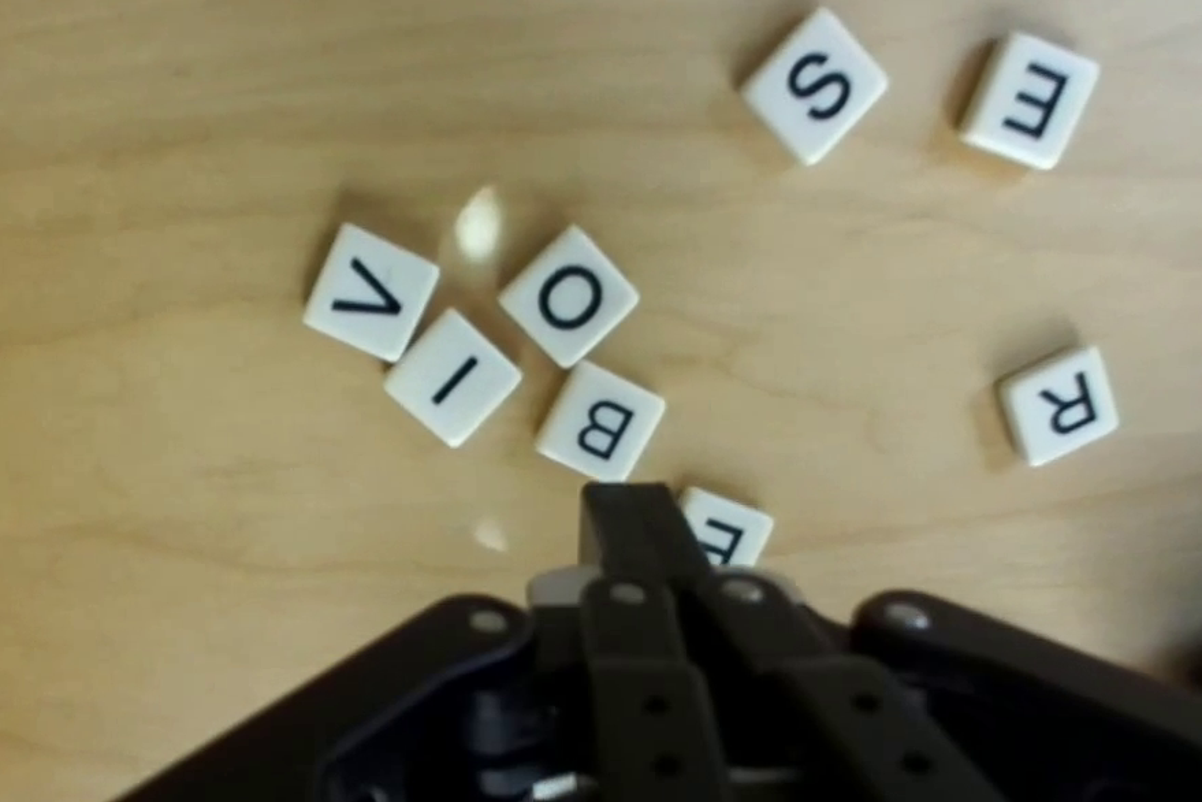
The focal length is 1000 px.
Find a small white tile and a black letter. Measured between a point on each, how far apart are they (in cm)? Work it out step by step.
Small white tile: at (375, 279), depth ~ 17.1 cm
Black letter: at (812, 60), depth ~ 16.8 cm
Offset in the image plane ~ 8.2 cm
Depth offset = 17.1 - 16.8 = 0.3 cm
Straight-line distance = sqrt(offset in the image plane**2 + depth offset**2) = sqrt(8.2**2 + 0.3**2) = 8.2 cm
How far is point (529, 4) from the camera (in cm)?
16.5
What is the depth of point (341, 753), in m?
0.097
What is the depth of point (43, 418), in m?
0.176
